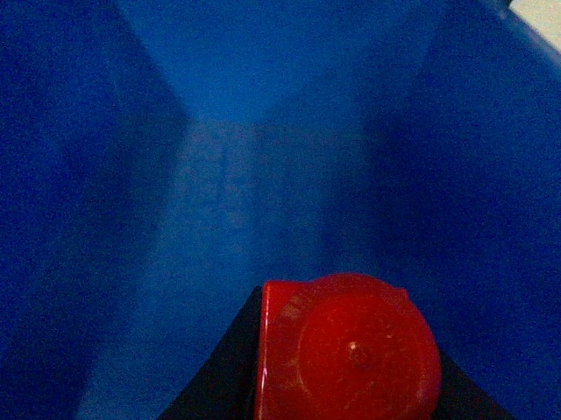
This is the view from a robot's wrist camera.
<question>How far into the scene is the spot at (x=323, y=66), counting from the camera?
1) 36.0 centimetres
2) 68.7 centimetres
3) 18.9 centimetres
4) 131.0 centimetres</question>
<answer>1</answer>
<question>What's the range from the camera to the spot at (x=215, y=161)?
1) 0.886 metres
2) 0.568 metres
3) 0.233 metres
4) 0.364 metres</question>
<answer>4</answer>
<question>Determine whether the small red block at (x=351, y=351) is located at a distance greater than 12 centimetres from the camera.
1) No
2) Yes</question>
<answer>1</answer>
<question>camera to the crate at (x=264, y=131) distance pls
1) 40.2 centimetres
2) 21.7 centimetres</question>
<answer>1</answer>
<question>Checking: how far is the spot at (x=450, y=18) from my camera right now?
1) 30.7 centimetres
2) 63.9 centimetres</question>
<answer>1</answer>
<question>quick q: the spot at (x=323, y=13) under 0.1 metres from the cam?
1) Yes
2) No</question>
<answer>2</answer>
